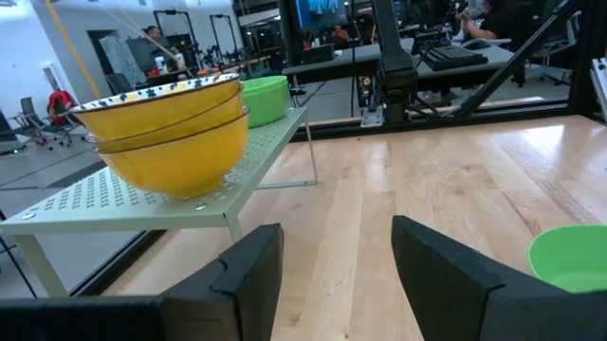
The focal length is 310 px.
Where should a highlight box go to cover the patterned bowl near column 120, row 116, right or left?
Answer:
left
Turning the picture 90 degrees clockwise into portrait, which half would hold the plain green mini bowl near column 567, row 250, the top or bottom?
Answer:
bottom
